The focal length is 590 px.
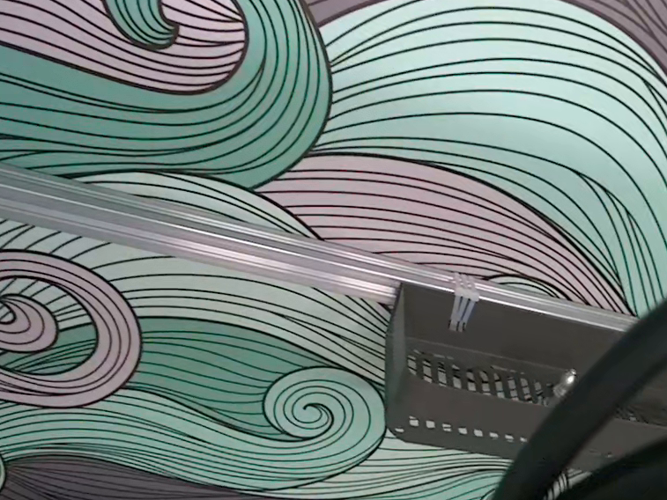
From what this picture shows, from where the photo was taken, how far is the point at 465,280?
1.828 feet

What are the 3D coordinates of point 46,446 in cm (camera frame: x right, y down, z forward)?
(-30.2, 20.4, 71.6)

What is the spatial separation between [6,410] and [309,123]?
0.442 meters

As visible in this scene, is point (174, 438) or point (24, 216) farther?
point (174, 438)

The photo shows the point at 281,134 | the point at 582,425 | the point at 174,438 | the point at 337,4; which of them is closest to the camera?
the point at 582,425

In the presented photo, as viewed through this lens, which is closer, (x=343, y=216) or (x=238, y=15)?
(x=238, y=15)

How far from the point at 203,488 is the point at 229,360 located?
0.621ft

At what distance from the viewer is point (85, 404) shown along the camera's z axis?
2.245 ft

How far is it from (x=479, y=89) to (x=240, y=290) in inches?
11.32

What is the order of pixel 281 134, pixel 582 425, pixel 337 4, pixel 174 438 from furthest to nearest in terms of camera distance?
pixel 174 438, pixel 281 134, pixel 337 4, pixel 582 425

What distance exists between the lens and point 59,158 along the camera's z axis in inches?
21.65

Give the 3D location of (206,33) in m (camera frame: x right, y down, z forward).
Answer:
(-0.088, -0.149, 0.489)

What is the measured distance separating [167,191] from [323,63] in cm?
17.4

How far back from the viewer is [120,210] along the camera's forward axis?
0.534 m

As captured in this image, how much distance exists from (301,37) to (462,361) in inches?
11.85

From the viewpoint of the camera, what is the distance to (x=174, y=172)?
54.6 centimetres

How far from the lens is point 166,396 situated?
2.217 feet

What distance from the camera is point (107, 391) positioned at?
2.218 feet

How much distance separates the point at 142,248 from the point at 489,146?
0.303 meters

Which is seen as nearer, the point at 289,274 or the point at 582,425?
the point at 582,425

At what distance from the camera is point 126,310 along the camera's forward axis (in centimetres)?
62.5

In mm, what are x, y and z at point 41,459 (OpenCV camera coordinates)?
(-311, 220, 726)

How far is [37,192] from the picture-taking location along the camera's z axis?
0.544 meters
